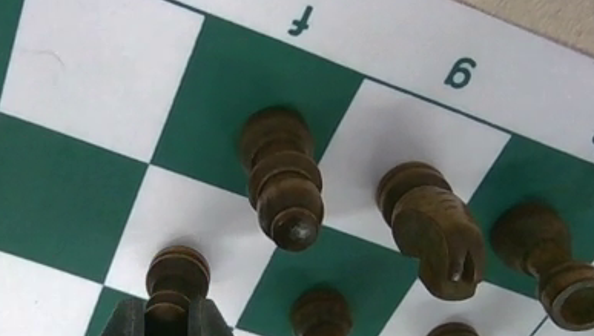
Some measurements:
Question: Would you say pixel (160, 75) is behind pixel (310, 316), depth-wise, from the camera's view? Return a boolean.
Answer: false

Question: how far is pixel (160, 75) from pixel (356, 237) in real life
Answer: 6.2 cm

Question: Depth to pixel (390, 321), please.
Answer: 18.1 cm

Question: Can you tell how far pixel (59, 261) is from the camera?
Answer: 16.3 cm

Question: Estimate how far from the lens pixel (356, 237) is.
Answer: 16.9 cm

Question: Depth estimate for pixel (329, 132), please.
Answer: 15.7 cm

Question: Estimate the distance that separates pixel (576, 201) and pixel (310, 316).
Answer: 6.8 cm

